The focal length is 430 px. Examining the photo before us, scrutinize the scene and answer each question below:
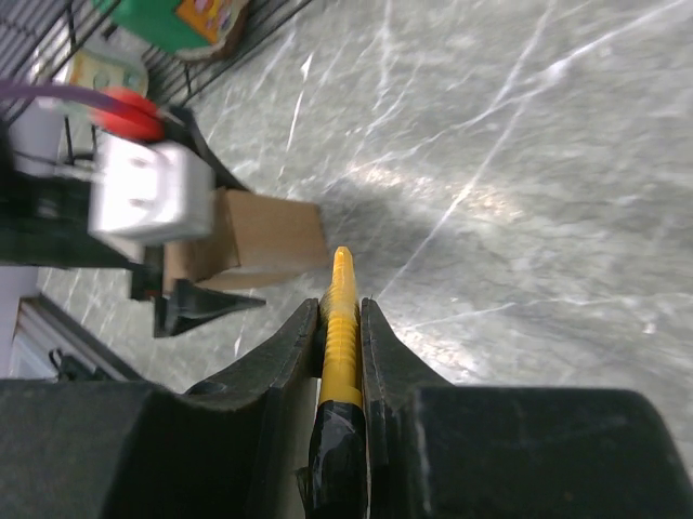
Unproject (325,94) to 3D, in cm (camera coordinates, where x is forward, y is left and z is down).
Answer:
(40.8, 2.8, -15.6)

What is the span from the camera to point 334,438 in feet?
0.281

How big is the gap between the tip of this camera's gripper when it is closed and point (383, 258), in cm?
22.5

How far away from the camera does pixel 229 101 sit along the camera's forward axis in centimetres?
48.1

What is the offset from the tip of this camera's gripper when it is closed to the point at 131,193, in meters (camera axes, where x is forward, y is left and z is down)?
(0.050, 0.100, -0.049)

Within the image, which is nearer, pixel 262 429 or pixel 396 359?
pixel 262 429

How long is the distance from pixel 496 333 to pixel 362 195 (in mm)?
164

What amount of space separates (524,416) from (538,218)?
29.9cm

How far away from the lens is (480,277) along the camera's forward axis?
0.326 meters

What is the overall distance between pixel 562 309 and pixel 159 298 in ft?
0.904

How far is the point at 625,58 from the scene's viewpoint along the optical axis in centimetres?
27.8

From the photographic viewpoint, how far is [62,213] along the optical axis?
9.74 inches

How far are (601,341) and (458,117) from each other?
195 mm

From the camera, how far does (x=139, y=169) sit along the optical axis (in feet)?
0.655

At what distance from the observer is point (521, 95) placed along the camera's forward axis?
1.026ft

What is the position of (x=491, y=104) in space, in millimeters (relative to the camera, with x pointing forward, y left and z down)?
(324, -104, -117)

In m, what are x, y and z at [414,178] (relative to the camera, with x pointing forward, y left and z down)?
(0.357, -0.050, -0.066)

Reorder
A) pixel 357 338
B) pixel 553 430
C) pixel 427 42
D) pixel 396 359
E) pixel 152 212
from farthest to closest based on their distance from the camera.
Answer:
1. pixel 427 42
2. pixel 152 212
3. pixel 357 338
4. pixel 396 359
5. pixel 553 430

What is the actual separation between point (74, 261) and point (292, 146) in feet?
0.763

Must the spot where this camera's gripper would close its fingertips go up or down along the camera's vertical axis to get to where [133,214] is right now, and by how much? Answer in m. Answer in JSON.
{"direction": "up", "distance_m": 0.039}

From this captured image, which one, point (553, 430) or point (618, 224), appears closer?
point (553, 430)

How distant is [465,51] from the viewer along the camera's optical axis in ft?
1.102

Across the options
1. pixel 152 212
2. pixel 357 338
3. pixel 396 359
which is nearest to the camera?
pixel 396 359

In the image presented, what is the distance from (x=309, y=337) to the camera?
0.353ft

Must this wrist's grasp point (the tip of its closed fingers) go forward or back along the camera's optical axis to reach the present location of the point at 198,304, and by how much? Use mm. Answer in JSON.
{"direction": "forward", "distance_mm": 115}

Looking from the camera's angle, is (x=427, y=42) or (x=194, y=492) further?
(x=427, y=42)

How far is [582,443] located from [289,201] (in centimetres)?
35.9
